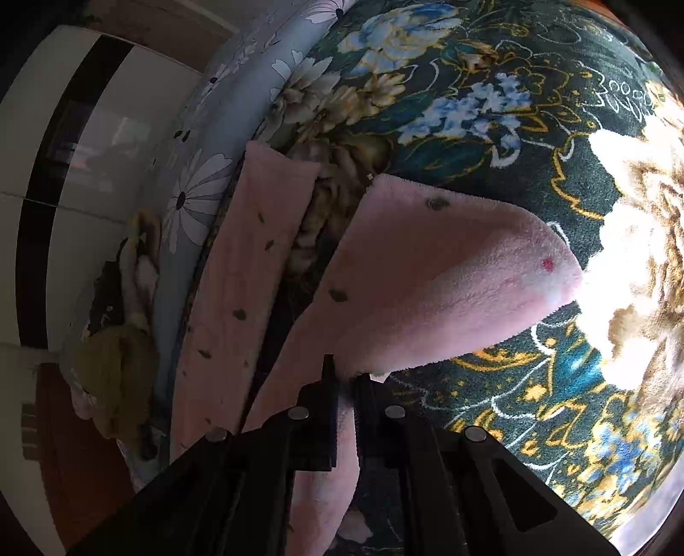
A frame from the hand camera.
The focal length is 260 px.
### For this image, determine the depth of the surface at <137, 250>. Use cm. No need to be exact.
43 cm

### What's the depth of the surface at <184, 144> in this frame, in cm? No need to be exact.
48 cm

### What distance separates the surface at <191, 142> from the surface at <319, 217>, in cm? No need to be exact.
44 cm

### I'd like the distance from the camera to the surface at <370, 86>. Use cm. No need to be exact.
24 cm

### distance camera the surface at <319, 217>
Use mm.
254 mm

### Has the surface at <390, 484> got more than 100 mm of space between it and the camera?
Yes

